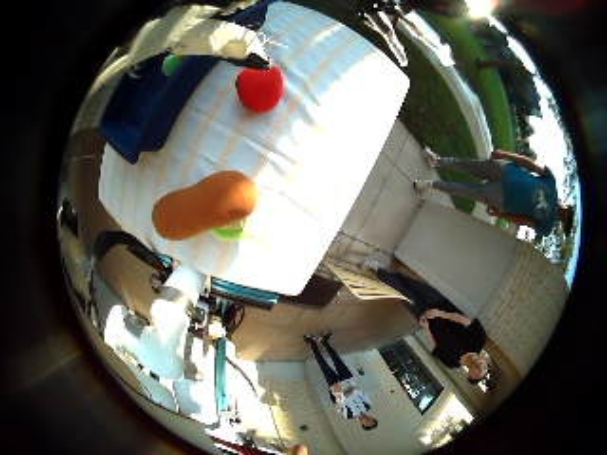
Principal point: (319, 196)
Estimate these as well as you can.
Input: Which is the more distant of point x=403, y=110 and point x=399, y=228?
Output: point x=399, y=228
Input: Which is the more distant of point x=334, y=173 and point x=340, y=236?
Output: point x=340, y=236
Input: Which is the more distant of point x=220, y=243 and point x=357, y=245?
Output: point x=357, y=245
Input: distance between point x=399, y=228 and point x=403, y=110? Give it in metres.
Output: around 1.26 m
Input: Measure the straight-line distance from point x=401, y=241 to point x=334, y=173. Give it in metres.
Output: around 1.68 m
